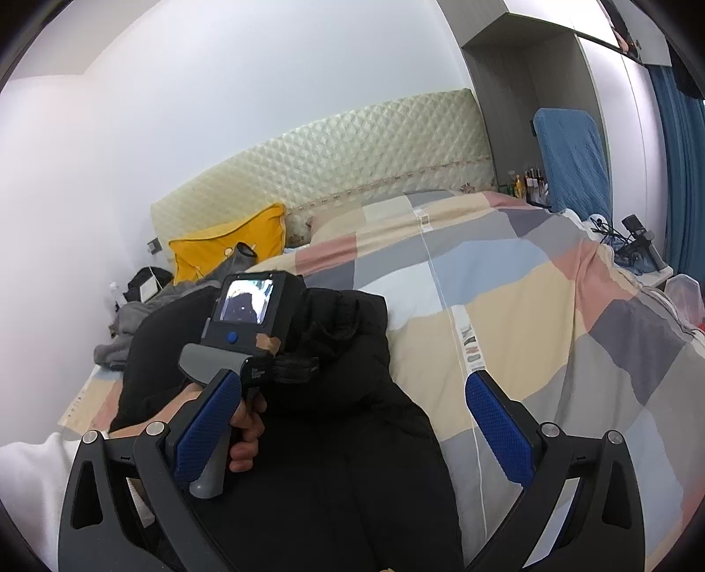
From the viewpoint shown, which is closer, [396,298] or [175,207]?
[396,298]

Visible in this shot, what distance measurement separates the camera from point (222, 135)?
3.468 feet

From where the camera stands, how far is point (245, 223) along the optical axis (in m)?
1.056

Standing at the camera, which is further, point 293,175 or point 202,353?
point 293,175

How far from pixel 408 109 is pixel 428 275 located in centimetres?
83.7

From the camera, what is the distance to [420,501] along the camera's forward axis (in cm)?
16.8

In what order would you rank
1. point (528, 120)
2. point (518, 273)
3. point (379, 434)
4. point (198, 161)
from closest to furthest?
point (379, 434)
point (518, 273)
point (528, 120)
point (198, 161)

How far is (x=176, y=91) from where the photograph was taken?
919 millimetres

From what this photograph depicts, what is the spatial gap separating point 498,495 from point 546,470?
196 millimetres

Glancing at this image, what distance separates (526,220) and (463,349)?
0.490 metres

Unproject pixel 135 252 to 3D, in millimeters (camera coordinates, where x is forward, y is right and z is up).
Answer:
(1368, -1424, 269)

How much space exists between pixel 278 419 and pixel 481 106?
1340 millimetres

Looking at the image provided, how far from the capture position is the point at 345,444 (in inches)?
9.68

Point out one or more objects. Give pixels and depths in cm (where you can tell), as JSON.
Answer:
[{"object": "white sleeve", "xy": [31, 479]}, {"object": "mustard-yellow pillow", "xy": [224, 246], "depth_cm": 107.6}, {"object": "grey garment", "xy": [128, 325], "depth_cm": 70.9}]

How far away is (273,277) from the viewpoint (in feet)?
0.773

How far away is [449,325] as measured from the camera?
1.348 feet

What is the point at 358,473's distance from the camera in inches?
8.35

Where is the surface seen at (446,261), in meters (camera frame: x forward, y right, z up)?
(0.553, 0.204, 0.069)
